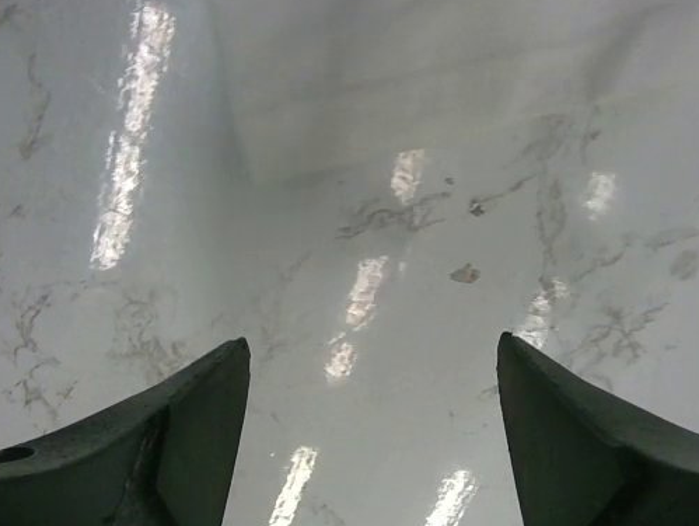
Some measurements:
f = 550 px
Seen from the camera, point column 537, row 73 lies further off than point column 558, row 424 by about eight centimetres.
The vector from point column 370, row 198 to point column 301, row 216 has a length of two centimetres.
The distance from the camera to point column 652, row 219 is twenty centimetres.
